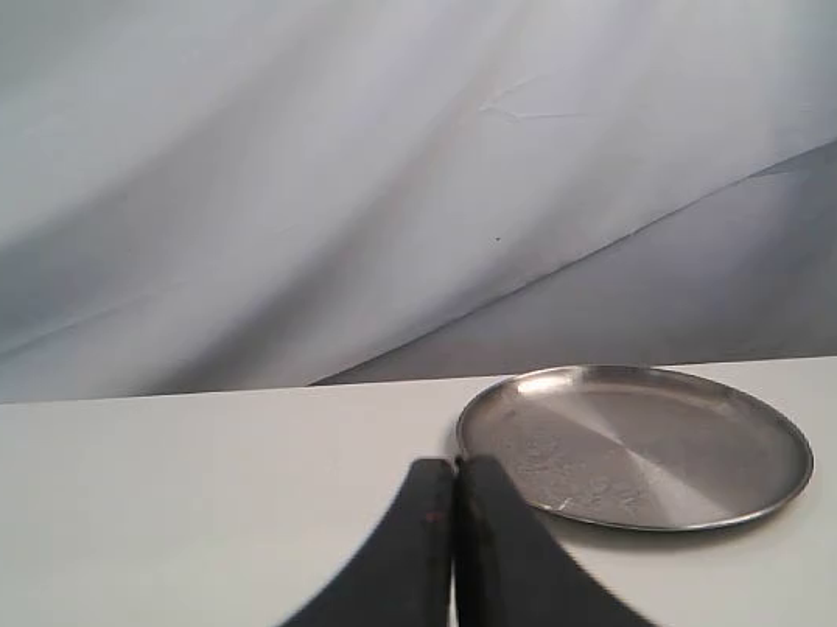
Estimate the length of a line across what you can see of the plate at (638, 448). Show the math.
Real size ≈ 19.2 cm
Edge pixels: (455, 435), (814, 463)
Size in pixels = √((814 − 455)² + (463 − 435)²) = 360 px
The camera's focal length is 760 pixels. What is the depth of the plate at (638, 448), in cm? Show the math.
Distance from the camera = focal length × real size ÷ size in pixels = 760 × 19.2 ÷ 360 = 40.5 cm
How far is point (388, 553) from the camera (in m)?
0.086
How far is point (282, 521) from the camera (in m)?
0.393
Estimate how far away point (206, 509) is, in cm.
40.8
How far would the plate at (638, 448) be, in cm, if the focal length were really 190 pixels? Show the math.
Distance from the camera = focal length × real size ÷ size in pixels = 190 × 19.2 ÷ 360 = 10.1 cm
